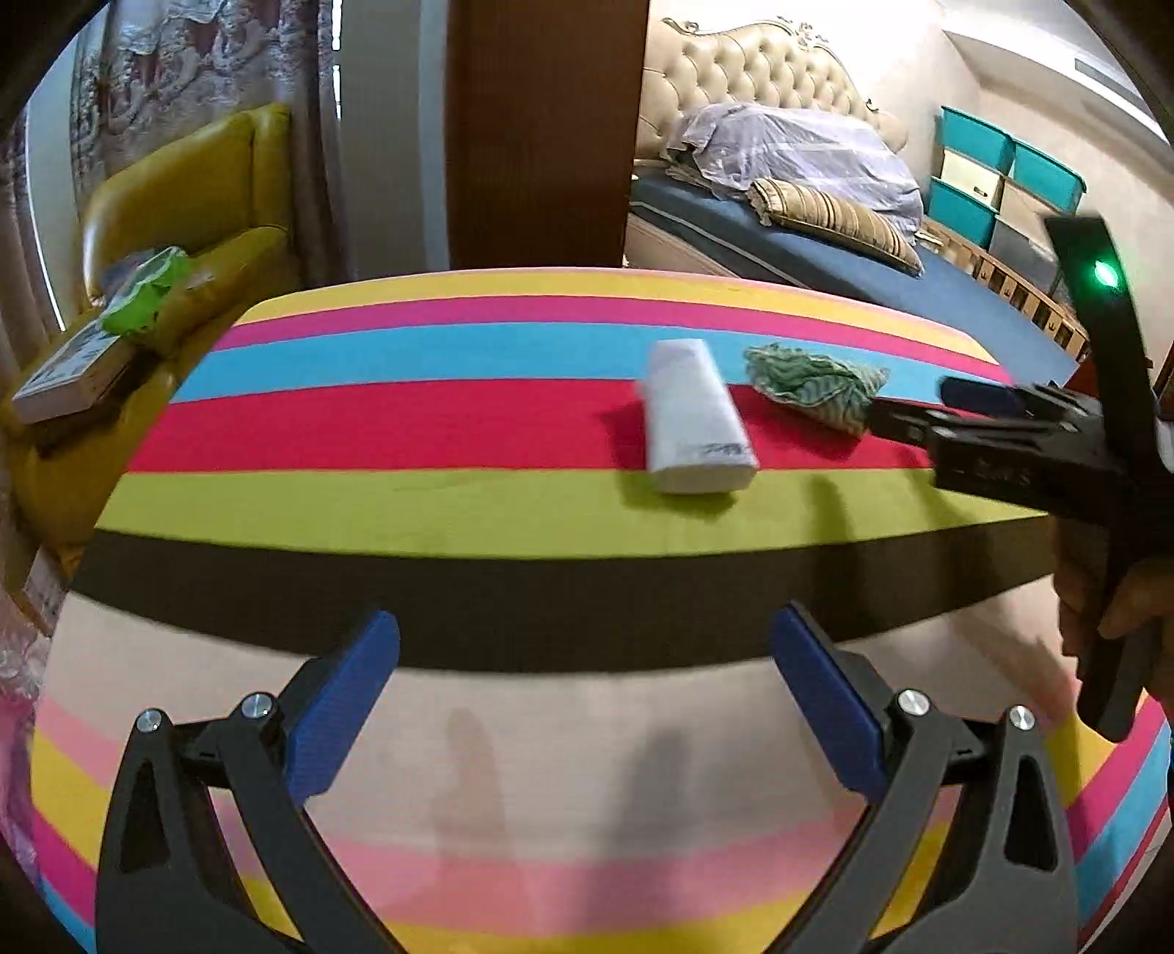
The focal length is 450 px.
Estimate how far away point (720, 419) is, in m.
0.174
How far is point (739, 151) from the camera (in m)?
1.153
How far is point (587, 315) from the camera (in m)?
0.282
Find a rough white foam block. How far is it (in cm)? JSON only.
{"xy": [698, 445], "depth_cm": 17.0}
